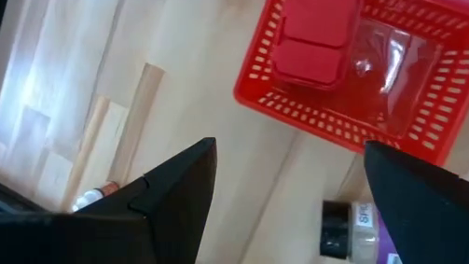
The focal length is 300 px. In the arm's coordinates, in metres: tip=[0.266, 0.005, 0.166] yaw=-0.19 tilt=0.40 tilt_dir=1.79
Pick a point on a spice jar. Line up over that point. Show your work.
Spice jar: pixel (350, 229)
Where the gripper would land: (304, 128)
Offset right in the picture ≈ 0.033 m
Offset up in the picture ≈ -0.077 m
Picture right, in the arm's axes = (cos(yaw), sin(yaw)) = (cos(-0.19), sin(-0.19)) = (0.982, -0.189)
Picture up, in the arm's axes = (-sin(yaw), cos(yaw)) = (0.189, 0.982)
Move = offset right × picture right + offset up × picture up = 0.033 × (0.982, -0.189) + (-0.077) × (0.189, 0.982) = (0.018, -0.082) m
Target = tip + move = (0.266, 0.005) + (0.018, -0.082) = (0.284, -0.077) m
Distance to move = √(0.018² + (-0.082)²) = 0.084 m
Already lined up (within 0.02 m)? 0.084 ≥ 0.02, so no
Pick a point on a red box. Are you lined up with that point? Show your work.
Red box: pixel (312, 33)
Where the gripper would land: (304, 128)
Offset right in the picture ≈ 0.007 m
Offset up in the picture ≈ 0.060 m
Picture right, in the arm's axes = (cos(yaw), sin(yaw)) = (cos(-0.19), sin(-0.19)) = (0.982, -0.189)
Picture up, in the arm's axes = (-sin(yaw), cos(yaw)) = (0.189, 0.982)
Move = offset right × picture right + offset up × picture up = 0.007 × (0.982, -0.189) + 0.060 × (0.189, 0.982) = (0.018, 0.058) m
Target = tip + move = (0.266, 0.005) + (0.018, 0.058) = (0.284, 0.063) m
Distance to move = √(0.018² + 0.058²) = 0.061 m
Lined up (within 0.02 m)? 0.061 ≥ 0.02, so no
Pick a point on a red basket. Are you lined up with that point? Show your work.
Red basket: pixel (429, 105)
Where the gripper would land: (304, 128)
Offset right in the picture ≈ 0.095 m
Offset up in the picture ≈ 0.015 m
Picture right, in the arm's axes = (cos(yaw), sin(yaw)) = (cos(-0.19), sin(-0.19)) = (0.982, -0.189)
Picture up, in the arm's axes = (-sin(yaw), cos(yaw)) = (0.189, 0.982)
Move = offset right × picture right + offset up × picture up = 0.095 × (0.982, -0.189) + 0.015 × (0.189, 0.982) = (0.096, -0.003) m
Target = tip + move = (0.266, 0.005) + (0.096, -0.003) = (0.362, 0.002) m
Distance to move = √(0.096² + (-0.003)²) = 0.096 m
Lined up (within 0.02 m)? 0.096 ≥ 0.02, so no
